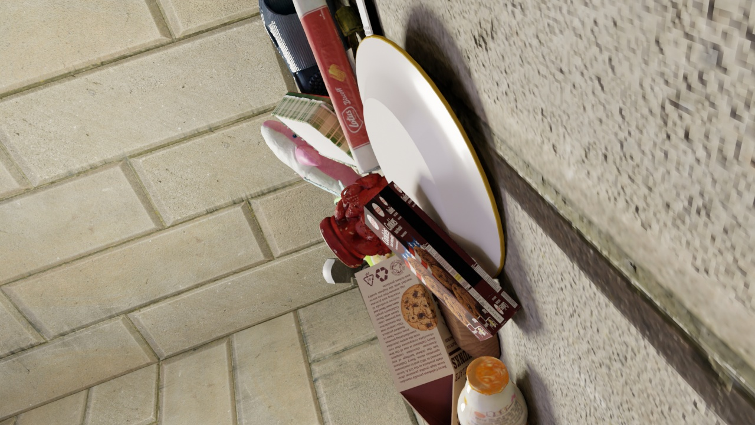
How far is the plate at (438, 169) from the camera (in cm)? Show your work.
Endpoints: (366, 37), (497, 275)
Real size ≈ 23.5 cm
Size in pixels = √((497 - 366)² + (275 - 37)²) = 272 px
Focal length ≈ 540 px
Depth = focal length · real size / size in pixels = 540 · 23.5 / 272 = 46.7 cm
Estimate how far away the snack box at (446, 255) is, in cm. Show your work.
Endpoints: (373, 196), (502, 325)
Real size ≈ 15.1 cm
Size in pixels = √((502 - 373)² + (325 - 196)²) = 182 px
Depth = focal length · real size / size in pixels = 540 · 15.1 / 182 = 44.8 cm
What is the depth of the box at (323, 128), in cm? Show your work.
Endpoints: (278, 104), (364, 173)
Real size ≈ 16.1 cm
Size in pixels = √((364 - 278)² + (173 - 104)²) = 110 px
Depth = focal length · real size / size in pixels = 540 · 16.1 / 110 = 79.0 cm
